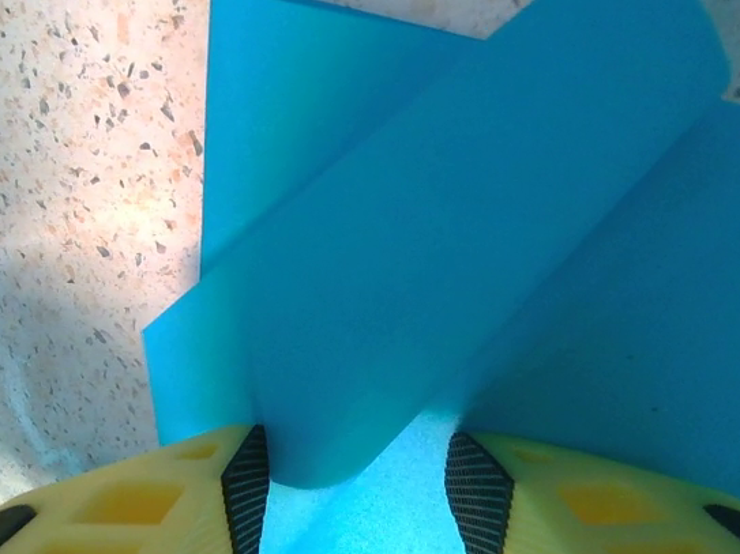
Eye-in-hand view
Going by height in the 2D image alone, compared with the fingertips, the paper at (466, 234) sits higher.
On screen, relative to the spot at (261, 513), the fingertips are higher.
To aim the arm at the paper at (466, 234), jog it 13 mm right and 43 mm up.
